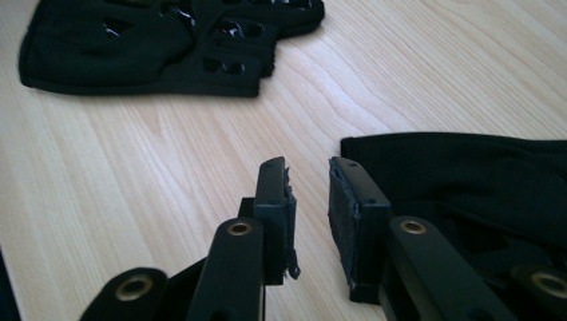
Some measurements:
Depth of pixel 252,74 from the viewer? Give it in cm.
19.7 centimetres.
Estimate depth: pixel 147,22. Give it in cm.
21.1 centimetres.
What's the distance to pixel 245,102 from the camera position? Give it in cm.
20.1 centimetres.
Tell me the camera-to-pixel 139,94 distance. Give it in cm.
21.0 centimetres.
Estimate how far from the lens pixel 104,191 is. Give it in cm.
19.0 centimetres.
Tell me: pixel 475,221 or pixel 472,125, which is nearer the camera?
Pixel 475,221.
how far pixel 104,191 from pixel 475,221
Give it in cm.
22.2 centimetres.
